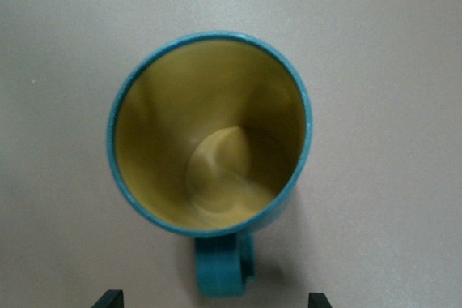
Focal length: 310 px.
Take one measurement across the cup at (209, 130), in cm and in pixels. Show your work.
True size ≈ 8.2 cm
Opposite edges: (165, 229), (252, 37)
Size in the image = √((252 - 165)² + (229 - 37)²) = 211 px
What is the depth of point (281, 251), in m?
0.200
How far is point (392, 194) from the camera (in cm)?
19.7
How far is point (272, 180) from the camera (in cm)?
20.8
